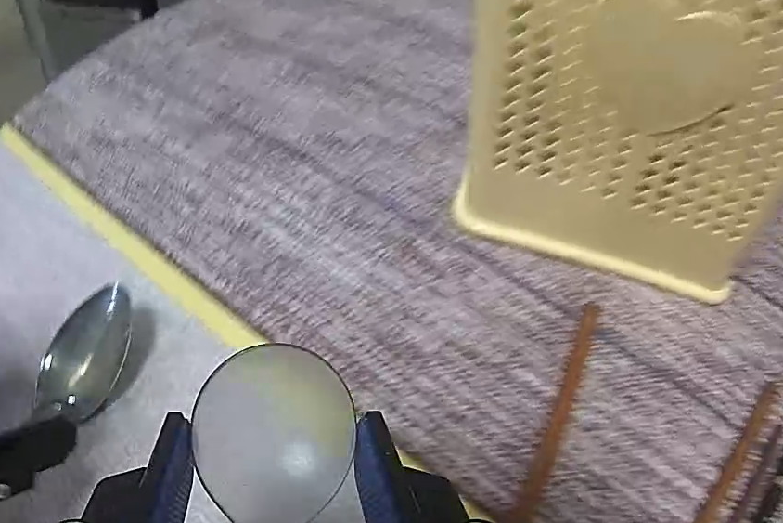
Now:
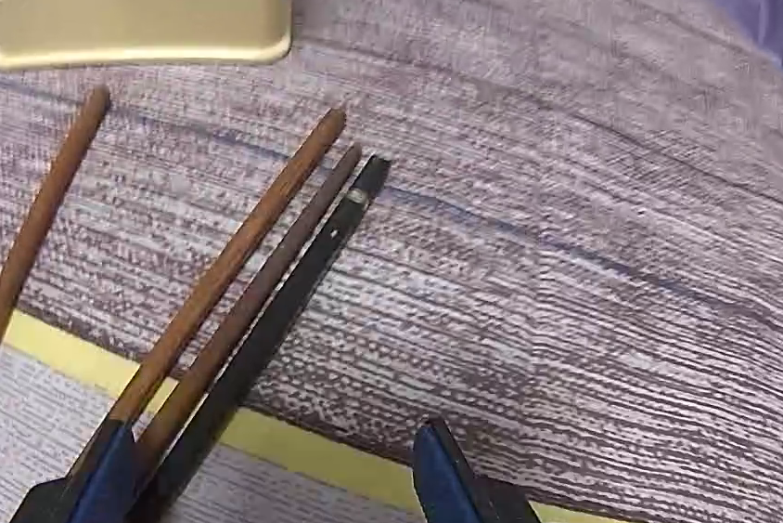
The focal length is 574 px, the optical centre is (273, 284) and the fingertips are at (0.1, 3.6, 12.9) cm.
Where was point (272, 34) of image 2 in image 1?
[723, 279]
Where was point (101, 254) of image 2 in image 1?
[598, 499]
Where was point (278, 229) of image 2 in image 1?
[727, 503]
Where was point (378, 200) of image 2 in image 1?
out of view
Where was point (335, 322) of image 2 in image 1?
out of view
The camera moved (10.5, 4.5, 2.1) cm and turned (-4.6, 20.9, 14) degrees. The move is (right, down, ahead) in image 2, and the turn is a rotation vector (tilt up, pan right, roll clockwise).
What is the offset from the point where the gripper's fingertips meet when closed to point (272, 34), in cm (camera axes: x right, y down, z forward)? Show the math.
In image 1: (723, 279)
Lens distortion: too large to triangulate
Depth ≈ 21.4 cm
Right of the camera ≈ -0.1 cm
Down from the camera ≈ -10.0 cm
From the fingertips = (right, down, depth) − fingertips = (-0.1, -10.0, 21.4) − (0.1, 3.6, 12.9) = (-0.2, -13.6, 8.5) cm
Between the fingers? no
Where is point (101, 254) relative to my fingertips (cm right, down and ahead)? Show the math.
In image 1: (598, 499)
Lens distortion: too large to triangulate
Depth ≈ 16.4 cm
Right of the camera ≈ -5.1 cm
Down from the camera ≈ -0.9 cm
From the fingertips = (right, down, depth) − fingertips = (-5.1, -0.9, 16.4) − (0.1, 3.6, 12.9) = (-5.2, -4.5, 3.5) cm
Between the fingers? no
